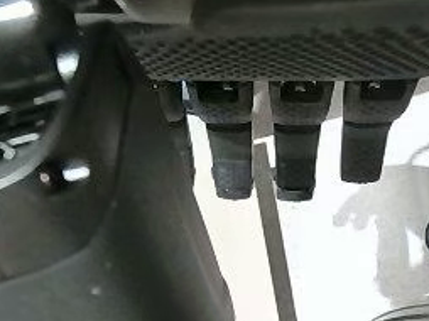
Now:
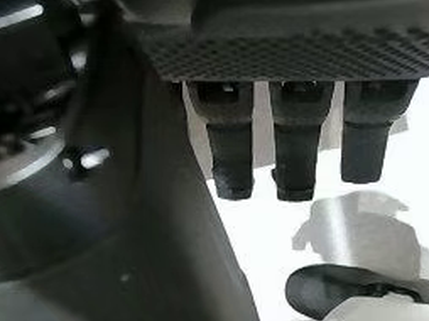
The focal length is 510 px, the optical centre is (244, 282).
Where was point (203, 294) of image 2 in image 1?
on the gripper
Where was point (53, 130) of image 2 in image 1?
moved
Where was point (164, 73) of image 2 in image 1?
on the gripper
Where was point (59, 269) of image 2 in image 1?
on the gripper
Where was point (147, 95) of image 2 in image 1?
on the gripper
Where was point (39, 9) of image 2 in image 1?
on the gripper
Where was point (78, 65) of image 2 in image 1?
on the gripper
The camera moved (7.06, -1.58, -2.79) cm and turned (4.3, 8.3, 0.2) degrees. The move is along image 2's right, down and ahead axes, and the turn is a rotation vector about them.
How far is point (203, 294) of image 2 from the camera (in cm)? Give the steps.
Same point in image 1: it moves with the camera, so can't triangulate
Depth by eye ~ 6.6 cm
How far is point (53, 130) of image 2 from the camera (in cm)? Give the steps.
Same point in image 1: it moved, so can't triangulate
Depth by eye ~ 4.8 cm
